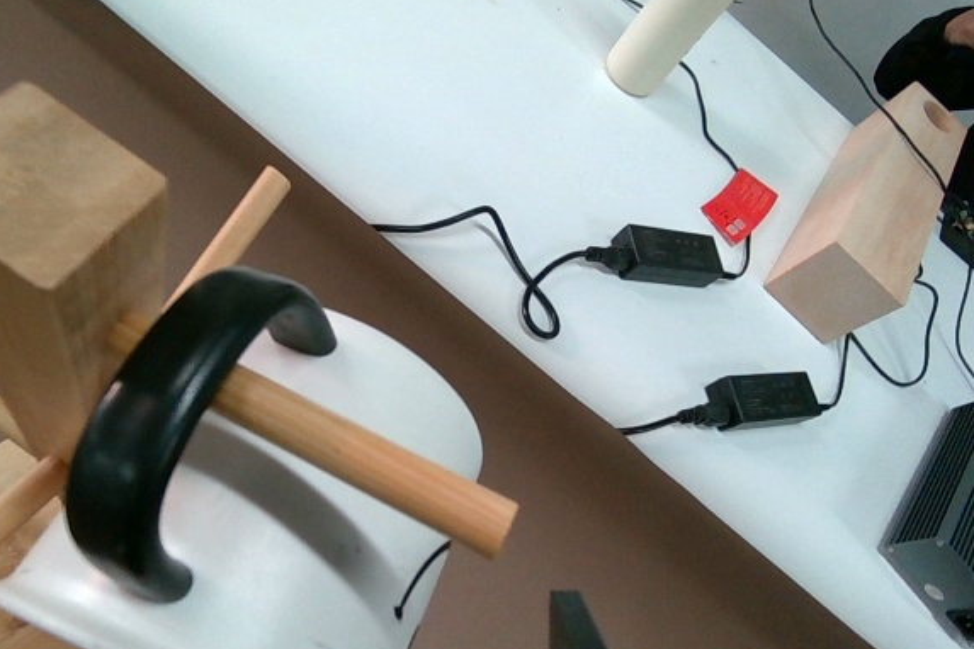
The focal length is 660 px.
Q: To reach the wooden rack at pixel [33, 209], does the cup at pixel [262, 549] need to go left or right, judging by the image?
A: left
Q: is the cup at pixel [262, 549] down or up from the wooden rack at pixel [33, 209] in the frame
A: down
